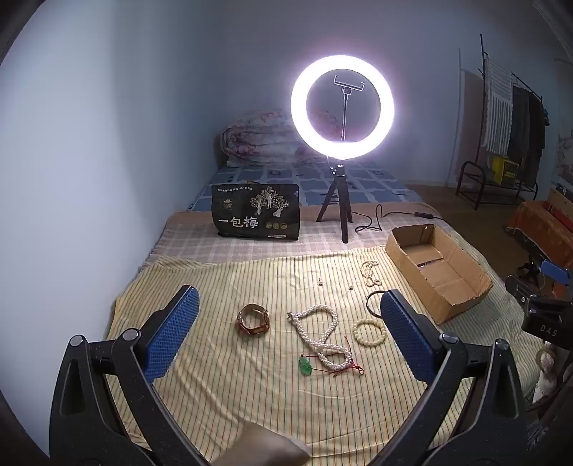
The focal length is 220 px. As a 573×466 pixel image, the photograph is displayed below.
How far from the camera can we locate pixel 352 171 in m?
1.192

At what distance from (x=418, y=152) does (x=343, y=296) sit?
1968 mm

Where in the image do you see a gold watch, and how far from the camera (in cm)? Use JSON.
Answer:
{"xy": [254, 320], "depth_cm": 37.3}

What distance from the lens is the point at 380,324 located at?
1.136ft

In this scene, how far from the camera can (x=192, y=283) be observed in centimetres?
44.1

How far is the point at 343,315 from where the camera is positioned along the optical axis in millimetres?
374

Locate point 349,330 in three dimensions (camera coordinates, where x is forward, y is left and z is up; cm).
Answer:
(34.6, -10.9, -18.3)

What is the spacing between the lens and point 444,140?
1683 millimetres

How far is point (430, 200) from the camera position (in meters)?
1.628

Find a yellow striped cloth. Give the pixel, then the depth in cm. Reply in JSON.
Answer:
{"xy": [222, 380], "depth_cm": 26.7}

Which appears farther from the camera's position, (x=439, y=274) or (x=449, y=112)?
(x=449, y=112)

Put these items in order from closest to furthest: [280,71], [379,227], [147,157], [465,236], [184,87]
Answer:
1. [147,157]
2. [379,227]
3. [184,87]
4. [465,236]
5. [280,71]

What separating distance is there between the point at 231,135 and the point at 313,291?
1.036m

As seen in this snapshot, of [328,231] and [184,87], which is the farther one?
[184,87]

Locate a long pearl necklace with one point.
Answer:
(322, 333)

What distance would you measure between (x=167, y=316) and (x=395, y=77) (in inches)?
83.17

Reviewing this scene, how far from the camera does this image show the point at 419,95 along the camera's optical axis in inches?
58.08

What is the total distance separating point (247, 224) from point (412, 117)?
1883 millimetres

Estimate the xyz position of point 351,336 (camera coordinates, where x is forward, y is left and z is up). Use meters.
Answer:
(0.336, -0.111, -0.190)

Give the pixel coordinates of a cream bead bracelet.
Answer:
(368,332)

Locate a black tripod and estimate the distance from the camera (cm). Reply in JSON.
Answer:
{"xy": [341, 188], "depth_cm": 56.5}

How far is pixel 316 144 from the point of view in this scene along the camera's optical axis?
489mm

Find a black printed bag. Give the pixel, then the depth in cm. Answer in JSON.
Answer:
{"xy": [254, 212], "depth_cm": 57.2}
